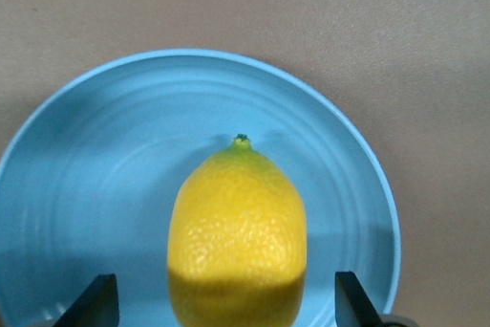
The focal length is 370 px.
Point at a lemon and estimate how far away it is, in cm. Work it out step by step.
Position in the image: (237, 232)
Endpoints: (168, 242), (306, 242)
Apparent span = 306 − 168 = 138 px
True span ≈ 5.5 cm
Depth = focal length × true span ÷ apparent span = 370 × 5.5 ÷ 138 = 14.7 cm
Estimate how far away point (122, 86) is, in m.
0.170
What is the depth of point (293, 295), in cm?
14.4
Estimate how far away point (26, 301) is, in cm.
18.4
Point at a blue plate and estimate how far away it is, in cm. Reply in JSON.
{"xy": [91, 174], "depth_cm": 18.6}
